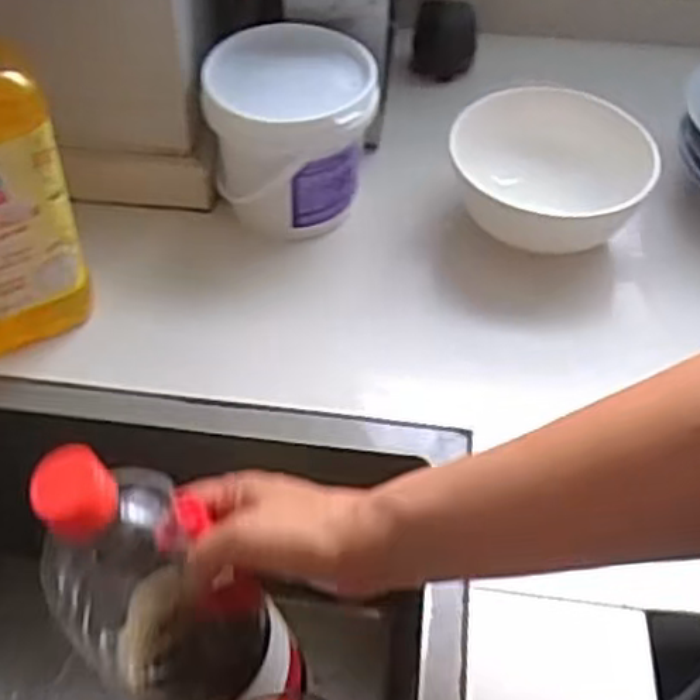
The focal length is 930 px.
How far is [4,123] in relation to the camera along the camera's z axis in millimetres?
554

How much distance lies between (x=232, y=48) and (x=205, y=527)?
36.7 centimetres

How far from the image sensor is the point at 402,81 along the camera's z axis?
0.854m

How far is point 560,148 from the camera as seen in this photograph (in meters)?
0.708

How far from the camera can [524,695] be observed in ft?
1.744

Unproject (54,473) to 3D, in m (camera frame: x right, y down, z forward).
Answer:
(-0.138, 0.056, 0.441)

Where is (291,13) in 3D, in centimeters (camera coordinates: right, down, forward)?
(-4.5, -26.0, 69.2)

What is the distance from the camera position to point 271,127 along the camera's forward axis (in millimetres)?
626

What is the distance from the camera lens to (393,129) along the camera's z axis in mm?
858

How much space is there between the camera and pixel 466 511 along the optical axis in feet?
1.468

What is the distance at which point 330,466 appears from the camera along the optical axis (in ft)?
2.018

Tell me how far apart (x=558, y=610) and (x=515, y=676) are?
4.5cm

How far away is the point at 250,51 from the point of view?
681 millimetres

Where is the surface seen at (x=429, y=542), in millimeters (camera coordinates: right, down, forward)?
(37, 88, 457)

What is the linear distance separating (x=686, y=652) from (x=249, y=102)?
1.414 feet

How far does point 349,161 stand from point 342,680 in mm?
379

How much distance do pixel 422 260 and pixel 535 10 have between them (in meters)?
0.267

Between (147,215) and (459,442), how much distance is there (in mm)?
317
